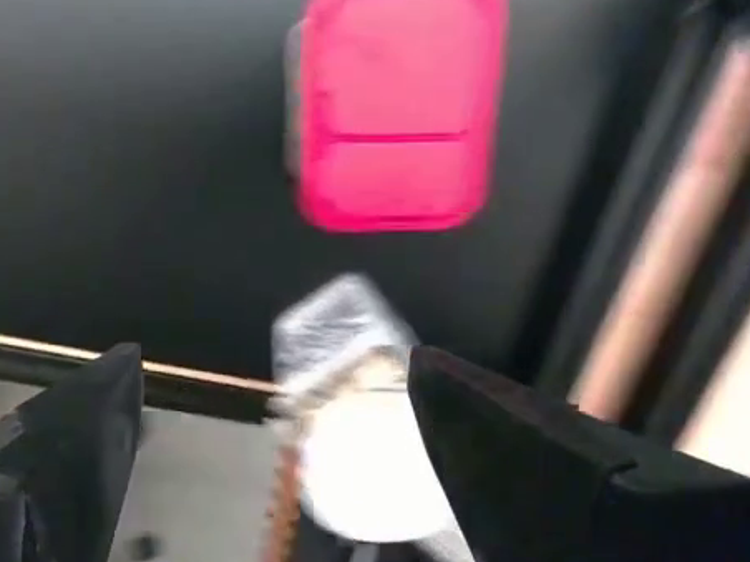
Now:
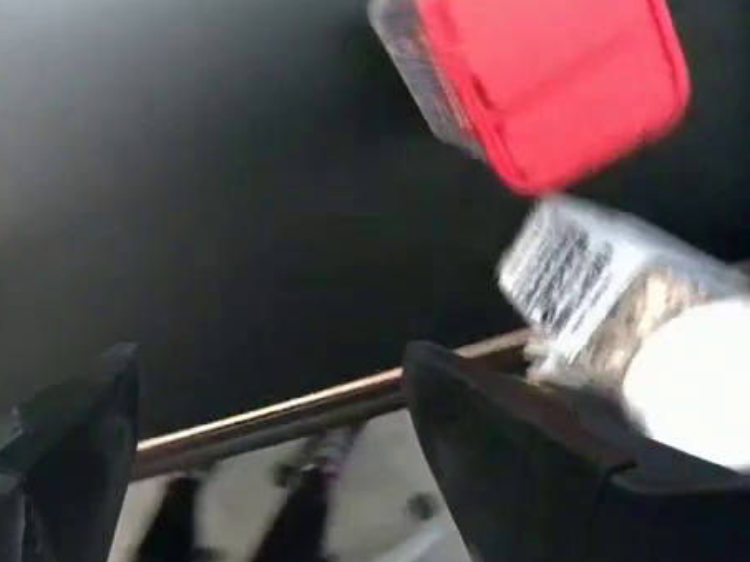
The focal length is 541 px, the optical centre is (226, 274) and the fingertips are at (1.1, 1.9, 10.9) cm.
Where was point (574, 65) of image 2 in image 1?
[405, 132]
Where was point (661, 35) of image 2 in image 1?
[469, 150]
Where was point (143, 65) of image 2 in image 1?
out of view
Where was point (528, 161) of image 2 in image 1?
[333, 195]
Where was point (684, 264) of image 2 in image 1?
[402, 347]
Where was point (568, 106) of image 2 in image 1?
[387, 164]
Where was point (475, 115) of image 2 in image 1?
[311, 130]
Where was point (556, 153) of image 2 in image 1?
[358, 200]
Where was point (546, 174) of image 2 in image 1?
[340, 215]
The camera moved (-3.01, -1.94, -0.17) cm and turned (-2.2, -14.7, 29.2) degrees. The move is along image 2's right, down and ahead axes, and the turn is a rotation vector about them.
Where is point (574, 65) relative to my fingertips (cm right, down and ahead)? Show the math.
Same point in image 1: (405, 132)
Lens distortion: small
With the camera's turn undone = (405, 132) rotated by (2.2, 14.7, -29.2) degrees = (459, -22)
Shift in x = 459 - 574 = -115 px
Pixels from centre = 459 - 226 = 233 px
Depth = (focal length * move right - pixels from centre * move ahead) / shift = (541 * (-3.01) - 233 * (-0.17)) / (-115) = (-1628.41 - (-39.61)) / (-115) = -1588.8 / (-115) = 13.8 cm
Right of the camera = (x - centre x) * depth / focal length = (574 - 226) * 13.8 / 541 = 8.9 cm
Down from the camera = (y - centre y) * depth / focal length = (65 - 274) * 13.8 / 541 = -5.3 cm
From the fingertips = (right, down, depth) - fingertips = (8.9, -5.3, 13.8) - (1.1, 1.9, 10.9) = (7.8, -7.2, 2.9) cm
Between the fingers? no
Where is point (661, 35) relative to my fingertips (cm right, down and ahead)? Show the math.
Same point in image 1: (469, 150)
Lens distortion: small
With the camera's turn undone = (469, 150) rotated by (2.2, 14.7, -29.2) degrees = (540, -50)
Shift in x = 540 - 661 = -121 px
Pixels from centre = 540 - 226 = 314 px
Depth = (focal length * move right - pixels from centre * move ahead) / shift = (541 * (-3.01) - 314 * (-0.17)) / (-121) = (-1628.41 - (-53.38)) / (-121) = -1575.03 / (-121) = 13.0 cm
Right of the camera ≈ 10.6 cm
Down from the camera ≈ -5.9 cm
From the fingertips = (right, down, depth) - fingertips = (10.6, -5.9, 13.0) - (1.1, 1.9, 10.9) = (9.5, -7.8, 2.1) cm
Between the fingers? no
